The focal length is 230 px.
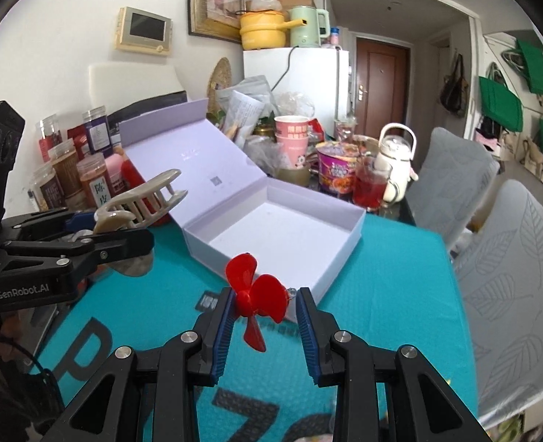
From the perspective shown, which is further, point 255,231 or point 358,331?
point 255,231

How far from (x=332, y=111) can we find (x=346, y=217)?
767 millimetres

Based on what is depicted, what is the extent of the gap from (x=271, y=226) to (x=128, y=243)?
0.318 m

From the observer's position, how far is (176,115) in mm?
420

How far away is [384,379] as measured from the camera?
2.30 inches

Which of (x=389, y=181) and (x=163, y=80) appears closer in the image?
(x=389, y=181)

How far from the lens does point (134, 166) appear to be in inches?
13.76

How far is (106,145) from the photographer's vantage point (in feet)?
1.200

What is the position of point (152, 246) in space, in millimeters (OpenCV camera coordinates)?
(-80, 16, 136)

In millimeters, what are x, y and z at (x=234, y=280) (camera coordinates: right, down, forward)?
(-19, 31, 113)

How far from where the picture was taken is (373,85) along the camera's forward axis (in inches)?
116.25

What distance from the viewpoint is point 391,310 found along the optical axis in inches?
10.46

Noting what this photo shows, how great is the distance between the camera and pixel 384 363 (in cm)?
6.1

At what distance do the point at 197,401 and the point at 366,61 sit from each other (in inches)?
163.14

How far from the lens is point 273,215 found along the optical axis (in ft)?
1.484

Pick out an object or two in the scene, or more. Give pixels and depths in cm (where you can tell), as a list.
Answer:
- open lilac box [281, 240]: 39.1 cm
- small red propeller [259, 295]: 10.1 cm
- clip [142, 200]

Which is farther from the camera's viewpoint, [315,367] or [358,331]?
[358,331]

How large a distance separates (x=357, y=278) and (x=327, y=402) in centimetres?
19.0
